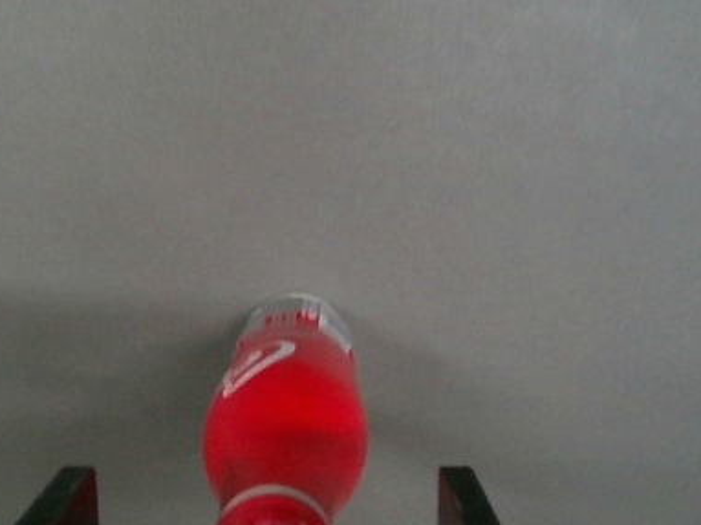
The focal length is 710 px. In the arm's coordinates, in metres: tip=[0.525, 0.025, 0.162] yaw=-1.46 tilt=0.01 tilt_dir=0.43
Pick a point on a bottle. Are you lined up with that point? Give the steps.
Bottle: pixel (284, 428)
Spot straight below the gripper: (268, 429)
Offset right in the image: about 0.004 m
Offset up in the image: about 0.000 m
Image right, in the arm's axes = (cos(yaw), sin(yaw)) = (cos(-1.46), sin(-1.46)) = (0.111, -0.994)
Image up, in the arm's axes = (-sin(yaw), cos(yaw)) = (0.994, 0.111)
Move = offset right * image right + offset up * image up = 0.004 * (0.111, -0.994) + 0.000 * (0.994, 0.111) = (0.000, -0.004) m
Goal = tip + move = (0.525, 0.025) + (0.000, -0.004) = (0.525, 0.021) m
Distance to move = sqrt(0.000^2 + (-0.004)^2) = 0.004 m
Lined up (within 0.02 m)? 0.004 < 0.02, so yes
